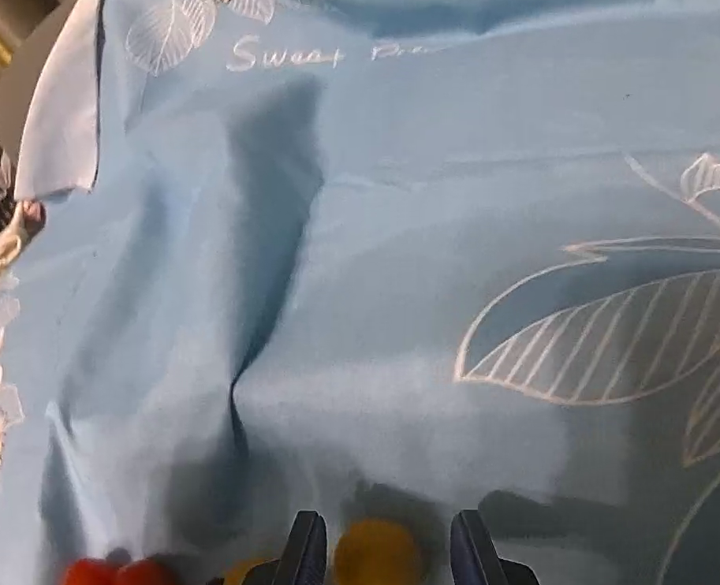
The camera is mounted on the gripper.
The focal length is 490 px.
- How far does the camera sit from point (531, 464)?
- ~4.6 inches
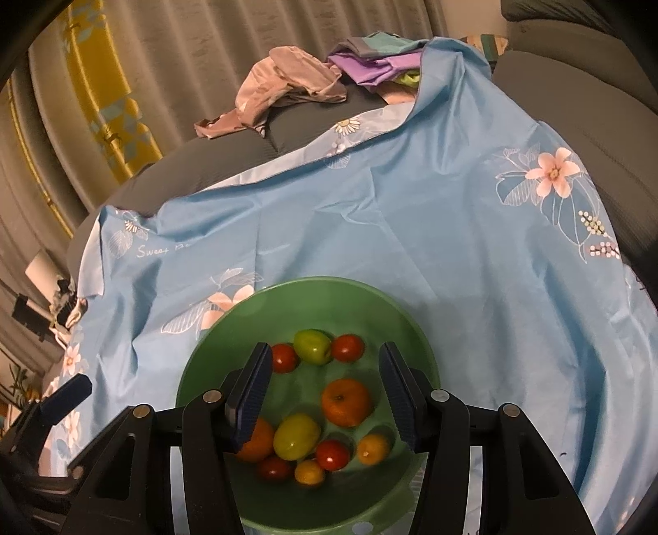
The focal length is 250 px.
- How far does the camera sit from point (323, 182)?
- ~19.4 inches
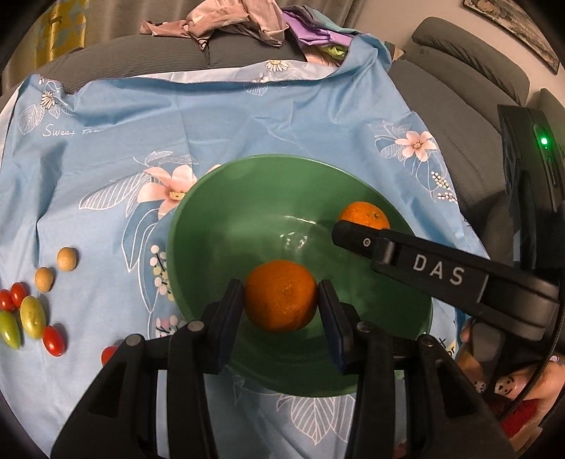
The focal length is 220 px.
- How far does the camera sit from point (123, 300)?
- ~6.0 inches
